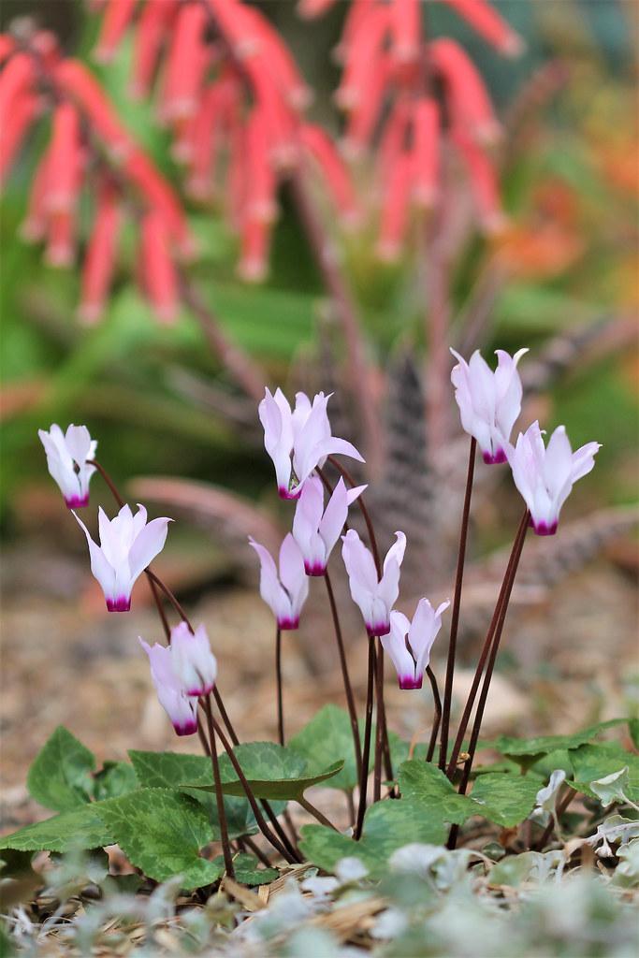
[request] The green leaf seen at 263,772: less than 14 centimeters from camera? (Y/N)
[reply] N
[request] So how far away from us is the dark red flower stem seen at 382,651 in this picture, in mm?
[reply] About 294 millimeters.
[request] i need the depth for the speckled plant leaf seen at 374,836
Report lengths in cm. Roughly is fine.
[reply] Around 27 centimeters.
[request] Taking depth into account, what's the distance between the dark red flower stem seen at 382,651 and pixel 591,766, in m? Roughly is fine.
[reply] 0.04 meters or so.
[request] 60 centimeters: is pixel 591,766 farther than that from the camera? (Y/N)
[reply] N
